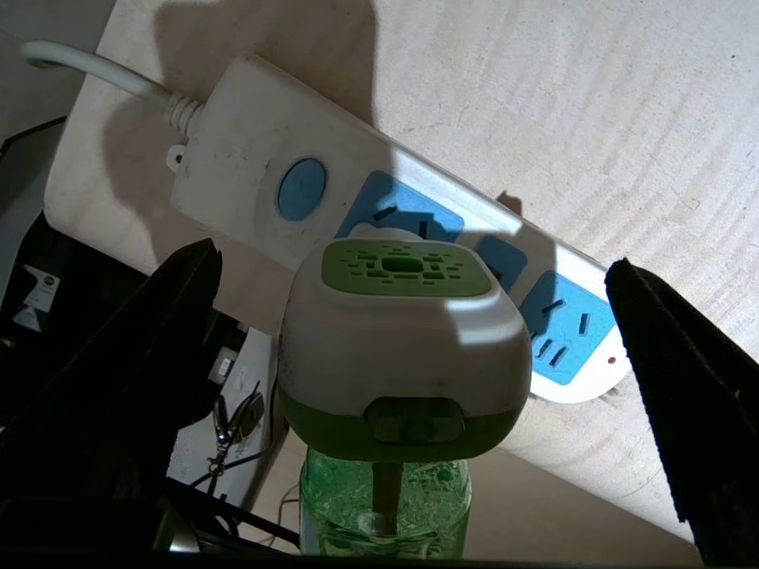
the blue button span across: 1.3 centimetres
the blue button max extent: 2.1 centimetres
the power strip camera depth: 15.8 centimetres
the blue button depth (from camera): 16.1 centimetres
